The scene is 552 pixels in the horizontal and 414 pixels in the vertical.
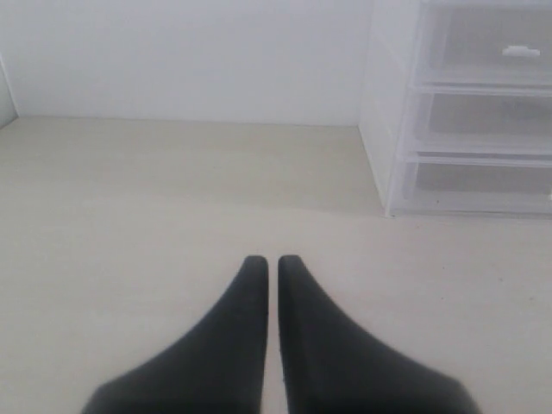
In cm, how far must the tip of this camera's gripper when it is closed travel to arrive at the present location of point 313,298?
3.5

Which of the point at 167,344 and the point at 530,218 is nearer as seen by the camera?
the point at 167,344

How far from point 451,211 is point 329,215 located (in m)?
0.134

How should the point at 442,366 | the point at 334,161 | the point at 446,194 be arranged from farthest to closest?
the point at 334,161 → the point at 446,194 → the point at 442,366

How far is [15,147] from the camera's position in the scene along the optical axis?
619mm

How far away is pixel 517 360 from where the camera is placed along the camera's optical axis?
31.6 cm

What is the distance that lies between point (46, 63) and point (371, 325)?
24.64 inches

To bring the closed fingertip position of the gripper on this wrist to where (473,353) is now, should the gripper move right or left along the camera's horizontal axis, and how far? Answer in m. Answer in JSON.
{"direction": "right", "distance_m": 0.148}

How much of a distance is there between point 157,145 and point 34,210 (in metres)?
0.196

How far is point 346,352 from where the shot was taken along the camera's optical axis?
65 millimetres

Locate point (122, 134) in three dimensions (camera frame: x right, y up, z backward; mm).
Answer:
(-234, 83, -659)

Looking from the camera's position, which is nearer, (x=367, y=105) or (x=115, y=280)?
(x=115, y=280)

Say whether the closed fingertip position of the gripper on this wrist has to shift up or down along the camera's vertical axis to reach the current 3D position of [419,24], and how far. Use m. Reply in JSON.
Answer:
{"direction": "up", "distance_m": 0.177}

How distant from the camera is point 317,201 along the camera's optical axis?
0.499m

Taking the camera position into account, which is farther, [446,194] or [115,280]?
[446,194]

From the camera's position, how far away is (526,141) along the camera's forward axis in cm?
43.0

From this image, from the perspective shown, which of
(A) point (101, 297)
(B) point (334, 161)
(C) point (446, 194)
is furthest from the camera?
(B) point (334, 161)

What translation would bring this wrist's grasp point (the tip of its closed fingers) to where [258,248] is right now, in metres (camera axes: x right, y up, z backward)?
(-0.018, -0.029, -0.303)

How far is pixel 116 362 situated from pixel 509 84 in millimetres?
410

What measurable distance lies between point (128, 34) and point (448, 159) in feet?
1.598

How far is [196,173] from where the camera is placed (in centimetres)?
55.4

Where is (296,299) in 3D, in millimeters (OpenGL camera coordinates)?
(4, -23, -86)

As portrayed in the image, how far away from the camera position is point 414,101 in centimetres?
41.4

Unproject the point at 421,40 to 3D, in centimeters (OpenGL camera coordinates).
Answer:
(13.3, 13.3, -38.6)

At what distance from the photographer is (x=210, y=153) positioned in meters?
0.603

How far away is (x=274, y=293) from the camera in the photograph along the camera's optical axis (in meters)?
0.098

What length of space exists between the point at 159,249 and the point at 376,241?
21.9 centimetres
